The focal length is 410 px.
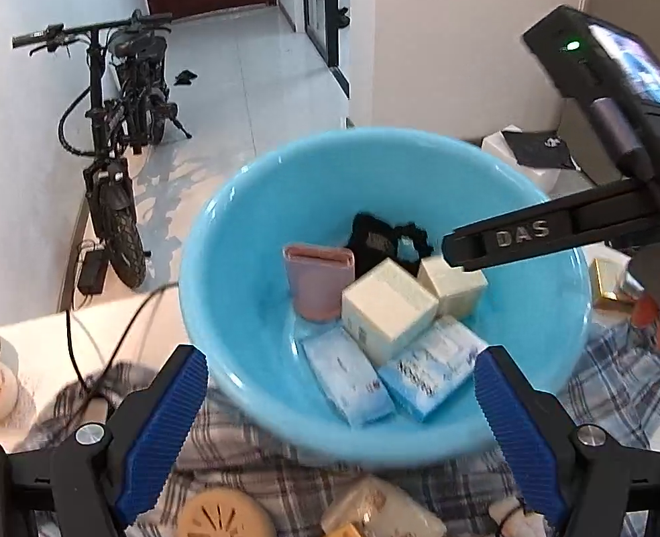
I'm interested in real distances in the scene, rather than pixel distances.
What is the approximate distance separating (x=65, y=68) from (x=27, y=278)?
0.970 metres

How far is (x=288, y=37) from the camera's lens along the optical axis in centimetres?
269.7

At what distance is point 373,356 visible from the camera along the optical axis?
0.339 m

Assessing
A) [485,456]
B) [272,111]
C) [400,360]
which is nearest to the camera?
[485,456]

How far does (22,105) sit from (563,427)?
5.107 ft

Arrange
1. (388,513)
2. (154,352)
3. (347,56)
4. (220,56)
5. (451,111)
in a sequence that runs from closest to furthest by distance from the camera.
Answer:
(388,513)
(154,352)
(451,111)
(347,56)
(220,56)

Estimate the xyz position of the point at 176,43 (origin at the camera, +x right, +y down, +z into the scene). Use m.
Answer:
(-1.229, -1.746, 2.747)

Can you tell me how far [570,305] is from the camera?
9.90 inches

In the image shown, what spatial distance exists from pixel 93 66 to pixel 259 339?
104.1 centimetres

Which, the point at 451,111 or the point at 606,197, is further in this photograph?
the point at 451,111

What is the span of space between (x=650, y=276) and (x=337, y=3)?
2.347m

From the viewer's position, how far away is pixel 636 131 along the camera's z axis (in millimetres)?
108

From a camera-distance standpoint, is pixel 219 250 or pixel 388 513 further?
pixel 219 250

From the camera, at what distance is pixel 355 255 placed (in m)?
0.394

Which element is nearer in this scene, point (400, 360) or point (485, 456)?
point (485, 456)

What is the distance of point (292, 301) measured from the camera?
15.21 inches

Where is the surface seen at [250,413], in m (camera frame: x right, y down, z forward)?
(-0.044, 0.080, 0.215)

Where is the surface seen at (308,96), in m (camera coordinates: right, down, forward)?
(-0.121, -0.919, 2.086)

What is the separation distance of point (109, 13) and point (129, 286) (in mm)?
1887

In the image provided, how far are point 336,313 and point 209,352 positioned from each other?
0.160 m

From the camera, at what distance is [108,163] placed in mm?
1100

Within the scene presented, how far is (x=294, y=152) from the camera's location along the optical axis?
1.191ft

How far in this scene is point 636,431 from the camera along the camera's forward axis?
28.2 centimetres
